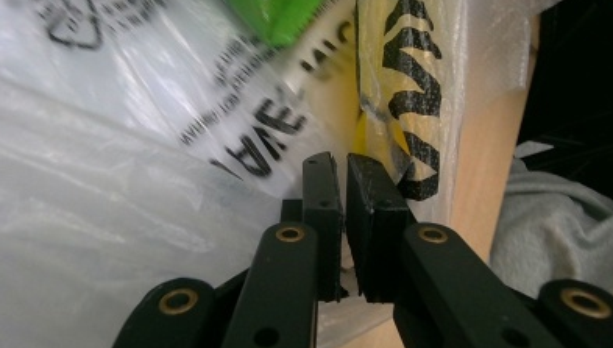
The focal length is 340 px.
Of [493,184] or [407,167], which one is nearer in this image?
[407,167]

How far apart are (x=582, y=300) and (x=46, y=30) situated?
0.131 meters

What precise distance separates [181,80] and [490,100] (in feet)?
0.604

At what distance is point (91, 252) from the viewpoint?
0.087 m

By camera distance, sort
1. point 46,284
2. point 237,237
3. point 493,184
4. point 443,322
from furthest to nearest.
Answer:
1. point 493,184
2. point 237,237
3. point 46,284
4. point 443,322

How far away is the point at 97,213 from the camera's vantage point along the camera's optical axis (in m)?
0.088

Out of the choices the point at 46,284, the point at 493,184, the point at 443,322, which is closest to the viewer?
the point at 443,322

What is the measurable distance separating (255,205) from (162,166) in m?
0.031

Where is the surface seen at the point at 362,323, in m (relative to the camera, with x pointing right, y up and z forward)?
(0.019, -0.052, 0.116)

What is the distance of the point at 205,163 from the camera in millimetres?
105

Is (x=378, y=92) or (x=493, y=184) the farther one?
(x=493, y=184)

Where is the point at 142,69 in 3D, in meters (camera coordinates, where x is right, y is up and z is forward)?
(-0.047, 0.030, 0.096)

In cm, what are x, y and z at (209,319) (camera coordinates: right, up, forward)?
(-1.6, -2.4, 5.6)

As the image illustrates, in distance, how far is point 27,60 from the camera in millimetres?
83

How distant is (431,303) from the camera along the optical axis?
0.194 ft

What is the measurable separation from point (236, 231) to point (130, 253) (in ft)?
0.099

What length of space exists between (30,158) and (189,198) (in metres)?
0.039

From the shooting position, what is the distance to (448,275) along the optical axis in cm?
6.1

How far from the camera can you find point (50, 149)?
8.5 cm

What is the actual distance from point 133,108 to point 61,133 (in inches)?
0.73

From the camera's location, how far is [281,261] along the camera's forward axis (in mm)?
65

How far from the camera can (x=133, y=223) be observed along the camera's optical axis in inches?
3.64
